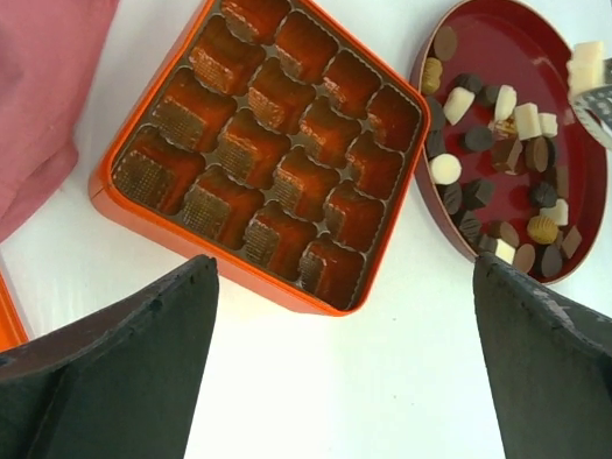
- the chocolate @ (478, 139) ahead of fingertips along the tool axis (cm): 27.0
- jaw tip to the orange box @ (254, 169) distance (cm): 20.9
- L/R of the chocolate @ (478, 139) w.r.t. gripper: right
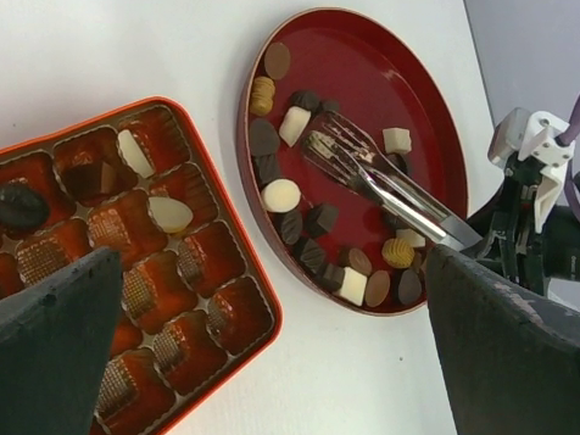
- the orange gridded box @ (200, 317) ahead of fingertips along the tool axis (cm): 7.5
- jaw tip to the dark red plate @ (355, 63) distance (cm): 44.1
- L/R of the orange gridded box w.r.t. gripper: left
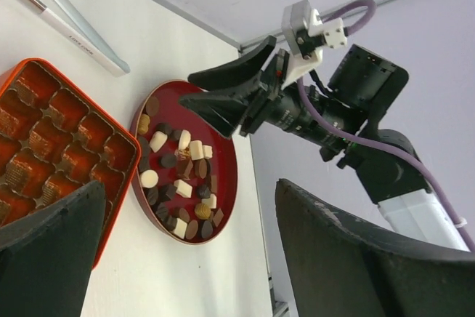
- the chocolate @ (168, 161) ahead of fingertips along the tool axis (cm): 23.8
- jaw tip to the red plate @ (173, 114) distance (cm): 44.9
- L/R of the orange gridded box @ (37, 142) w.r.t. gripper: left
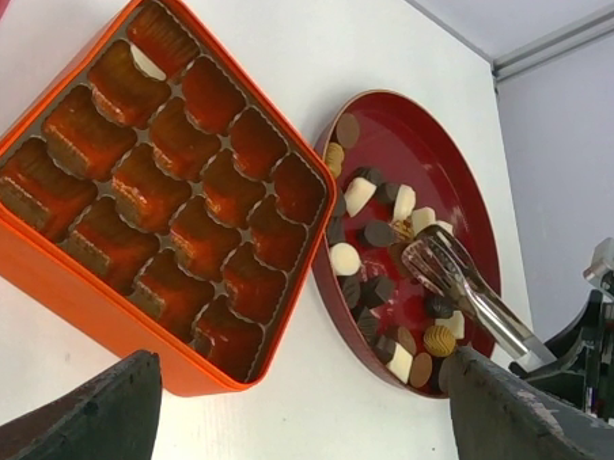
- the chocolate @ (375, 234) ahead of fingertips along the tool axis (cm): 28.8
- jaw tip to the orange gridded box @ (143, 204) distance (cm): 21.8
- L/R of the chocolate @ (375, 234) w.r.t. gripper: right
